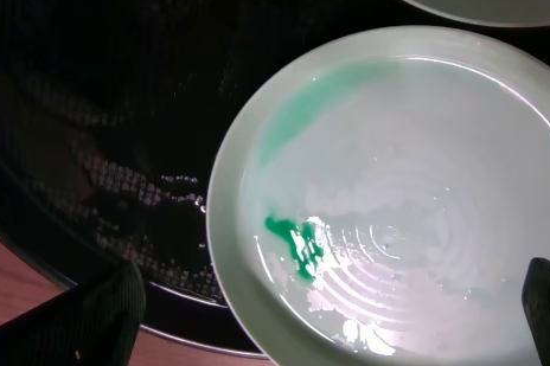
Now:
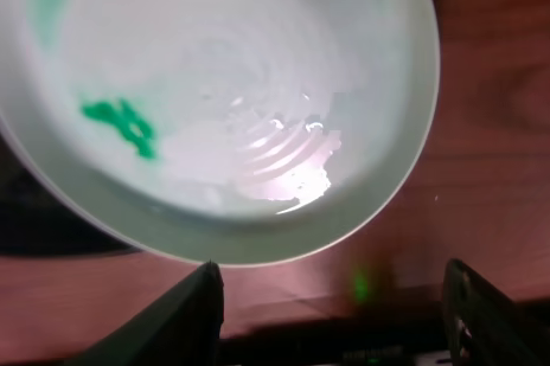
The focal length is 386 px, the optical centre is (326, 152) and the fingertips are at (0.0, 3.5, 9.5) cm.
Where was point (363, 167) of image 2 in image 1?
[509, 349]
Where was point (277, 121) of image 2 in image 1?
[443, 285]
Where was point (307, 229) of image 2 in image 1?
out of view
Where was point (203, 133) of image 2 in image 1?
[367, 273]
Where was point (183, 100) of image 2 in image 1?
[362, 241]
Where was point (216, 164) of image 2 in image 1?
[367, 303]
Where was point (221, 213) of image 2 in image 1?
[351, 349]
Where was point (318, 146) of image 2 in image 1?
[471, 317]
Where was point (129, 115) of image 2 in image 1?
[306, 238]
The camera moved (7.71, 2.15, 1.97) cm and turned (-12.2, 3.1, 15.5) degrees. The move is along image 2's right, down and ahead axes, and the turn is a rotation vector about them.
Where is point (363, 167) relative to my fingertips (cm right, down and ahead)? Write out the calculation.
In image 1: (509, 349)
Lens distortion: small
Corrected for the turn = (509, 349) rotated by (12.2, -3.1, -15.5) degrees = (504, 205)
Parallax in x = 504 - 363 = 141 px
Pixels from centre = 504 - 326 = 178 px
Depth = (focal length · move right - pixels from centre · move ahead) / parallax = (386 · 7.71 - 178 · 1.97) / 141 = (2976.06 - 350.66) / 141 = 2625.4 / 141 = 18.6 cm
Right of the camera = (x - centre x) · depth / focal length = (363 - 326) · 18.6 / 386 = 1.8 cm
Down from the camera = (y - centre y) · depth / focal length = (167 - 152) · 18.6 / 386 = 0.7 cm
From the fingertips = (right, down, depth) - fingertips = (1.8, 0.7, 18.6) - (0.0, 3.5, 9.5) = (1.8, -2.8, 9.1) cm
Would the fingertips close on that exact spot? no
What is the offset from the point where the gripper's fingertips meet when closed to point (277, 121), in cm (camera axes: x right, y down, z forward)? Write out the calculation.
In image 1: (443, 285)
Lens distortion: small
Corrected for the turn = (443, 285) rotated by (12.2, -3.1, -15.5) degrees = (435, 167)
Parallax in x = 435 - 277 = 158 px
Pixels from centre = 435 - 326 = 109 px
Depth = (focal length · move right - pixels from centre · move ahead) / parallax = (386 · 7.71 - 109 · 1.97) / 158 = (2976.06 - 214.73) / 158 = 2761.33 / 158 = 17.5 cm
Right of the camera = (x - centre x) · depth / focal length = (277 - 326) · 17.5 / 386 = -2.2 cm
Down from the camera = (y - centre y) · depth / focal length = (121 - 152) · 17.5 / 386 = -1.4 cm
From the fingertips = (right, down, depth) - fingertips = (-2.2, -1.4, 17.5) - (0.0, 3.5, 9.5) = (-2.2, -4.9, 8.0) cm
Would the fingertips close on that exact spot? no
